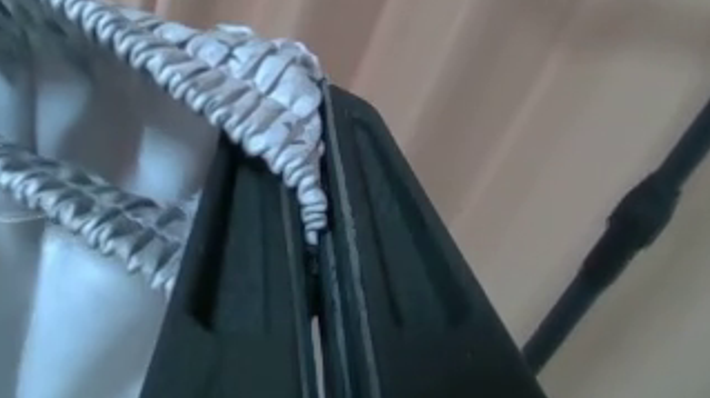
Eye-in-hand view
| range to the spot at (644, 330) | 37.7 inches. |
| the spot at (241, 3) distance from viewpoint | 33.3 inches. |
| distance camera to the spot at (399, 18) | 31.9 inches. |
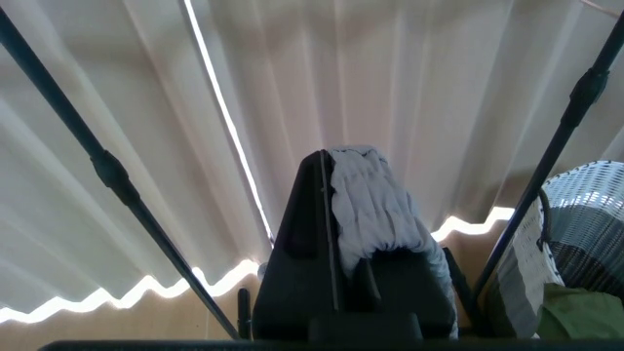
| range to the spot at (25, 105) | 24.0 inches. |
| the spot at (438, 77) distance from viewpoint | 28.2 inches. |
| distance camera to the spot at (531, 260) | 27.1 inches. |
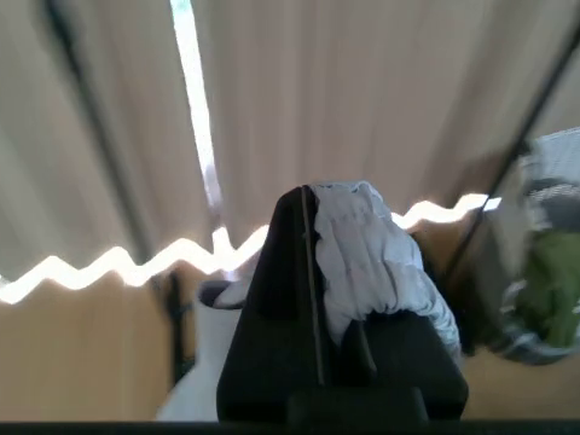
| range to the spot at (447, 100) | 37.0 inches. |
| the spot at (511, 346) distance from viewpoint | 35.9 inches. |
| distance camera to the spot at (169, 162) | 36.6 inches. |
